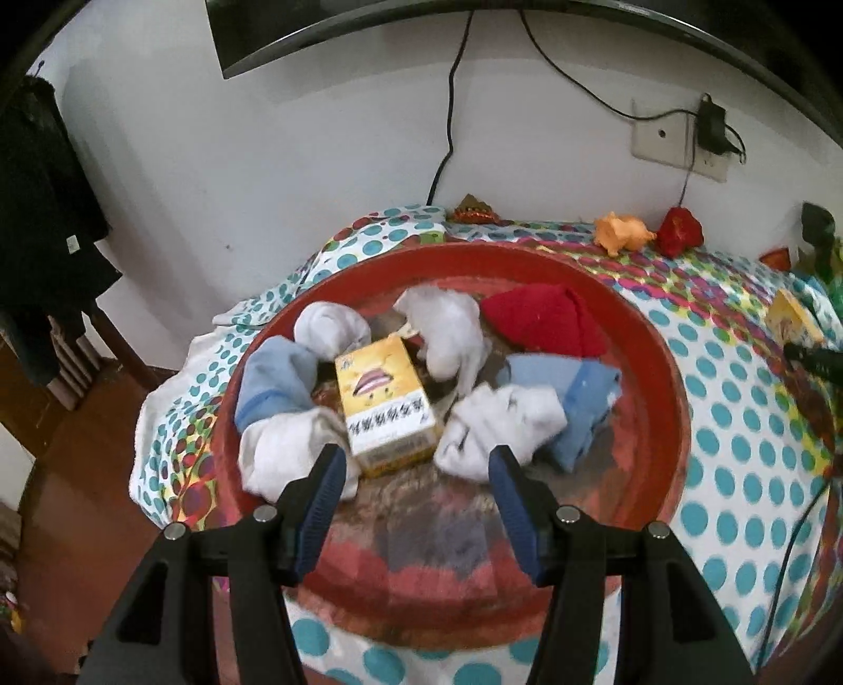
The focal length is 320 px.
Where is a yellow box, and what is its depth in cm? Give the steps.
Location: (390, 422)
Edges: (345, 418), (424, 391)
Apparent size = √((424 - 345)² + (418 - 391)²) = 83 px
Actual size ≈ 4.9 cm
Distance from the camera = focal length · actual size / apparent size = 320 · 4.9 / 83 = 18.9 cm
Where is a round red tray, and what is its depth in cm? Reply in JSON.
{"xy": [417, 565], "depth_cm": 15.2}
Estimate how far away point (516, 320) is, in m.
0.232
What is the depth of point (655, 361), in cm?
18.1
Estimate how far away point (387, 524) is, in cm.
17.0
